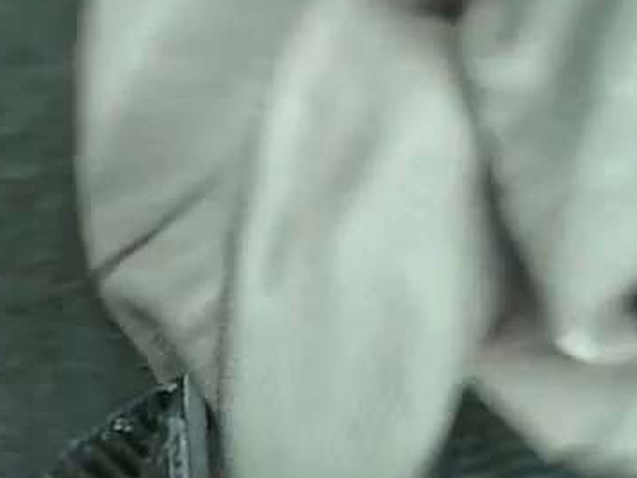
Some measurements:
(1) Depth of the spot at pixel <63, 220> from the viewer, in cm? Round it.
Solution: 13
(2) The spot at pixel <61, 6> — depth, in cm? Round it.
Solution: 12
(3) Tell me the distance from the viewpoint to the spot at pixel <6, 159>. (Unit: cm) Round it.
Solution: 12
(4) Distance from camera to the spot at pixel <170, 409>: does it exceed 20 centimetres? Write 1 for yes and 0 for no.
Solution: 0
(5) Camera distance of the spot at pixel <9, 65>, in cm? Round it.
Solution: 12
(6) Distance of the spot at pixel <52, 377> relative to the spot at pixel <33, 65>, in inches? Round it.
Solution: 2
